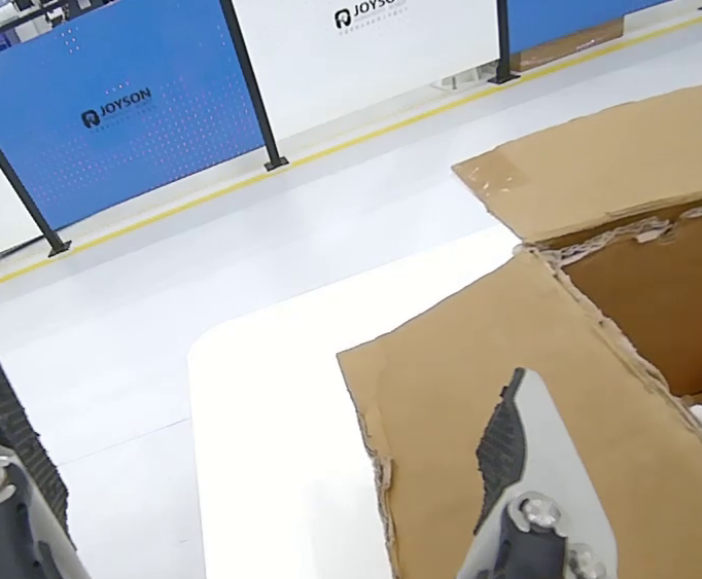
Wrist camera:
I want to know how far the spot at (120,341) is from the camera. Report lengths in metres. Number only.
1.87
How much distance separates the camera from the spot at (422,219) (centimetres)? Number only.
214
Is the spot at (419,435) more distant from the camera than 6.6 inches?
Yes
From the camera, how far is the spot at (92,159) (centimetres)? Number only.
262
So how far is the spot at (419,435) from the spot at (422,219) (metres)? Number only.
1.98
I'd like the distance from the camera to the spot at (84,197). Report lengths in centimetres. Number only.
270
